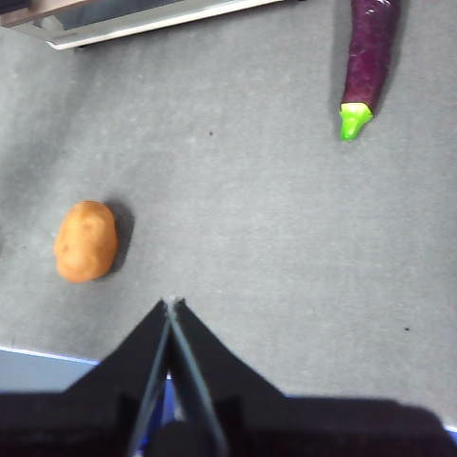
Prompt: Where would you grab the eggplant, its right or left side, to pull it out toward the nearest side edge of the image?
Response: right

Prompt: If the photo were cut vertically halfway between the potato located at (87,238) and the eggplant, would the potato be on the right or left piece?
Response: left

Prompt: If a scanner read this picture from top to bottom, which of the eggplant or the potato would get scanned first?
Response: the eggplant

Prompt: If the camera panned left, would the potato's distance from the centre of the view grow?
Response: no

